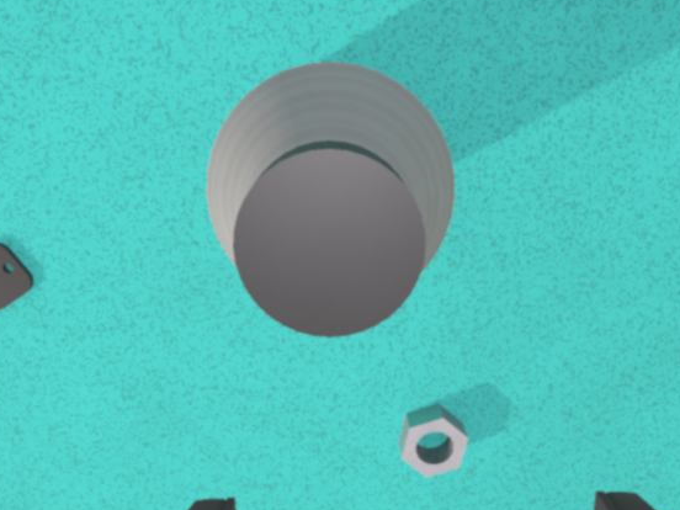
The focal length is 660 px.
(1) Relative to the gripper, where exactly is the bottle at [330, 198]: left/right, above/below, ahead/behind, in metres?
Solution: 0.013 meters left; 0.047 meters up; 0.010 meters forward
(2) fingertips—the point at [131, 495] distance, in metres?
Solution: 0.230 meters
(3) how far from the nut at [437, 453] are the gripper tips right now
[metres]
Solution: 0.188 meters
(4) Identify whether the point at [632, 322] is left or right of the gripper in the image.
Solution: right
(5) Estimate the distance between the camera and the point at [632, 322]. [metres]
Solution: 0.275 meters
